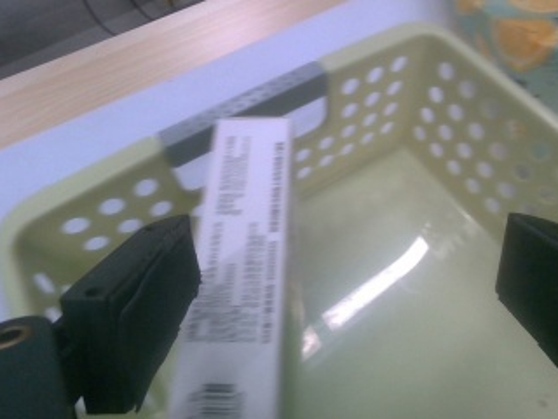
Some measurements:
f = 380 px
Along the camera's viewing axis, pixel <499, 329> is 18.5 cm out.
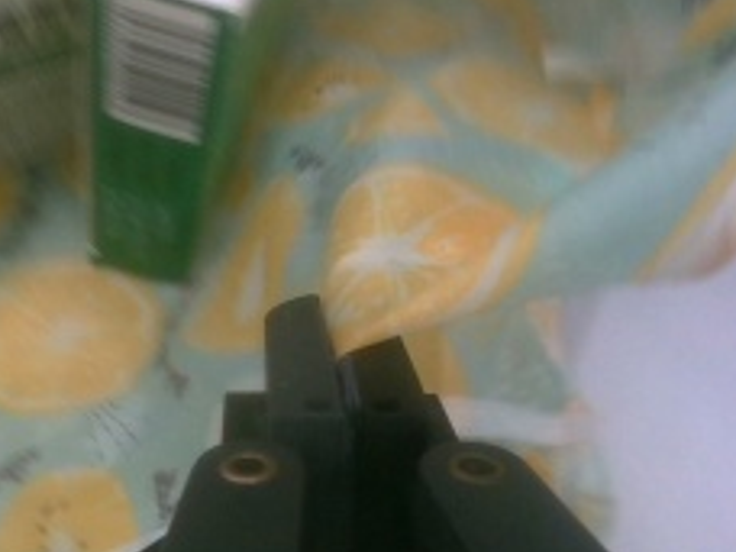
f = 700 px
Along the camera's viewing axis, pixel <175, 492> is 17.4 cm out.
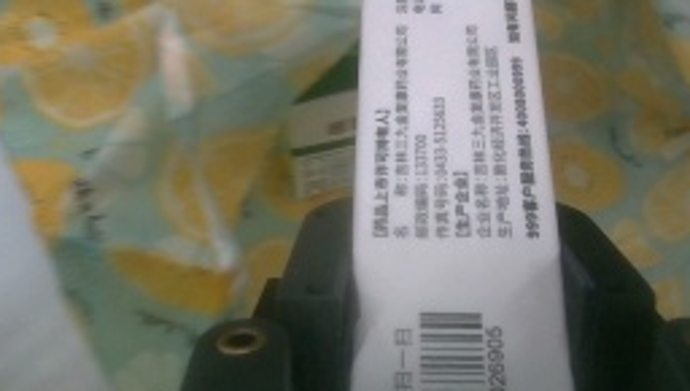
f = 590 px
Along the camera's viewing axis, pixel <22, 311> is 25.1 cm out.
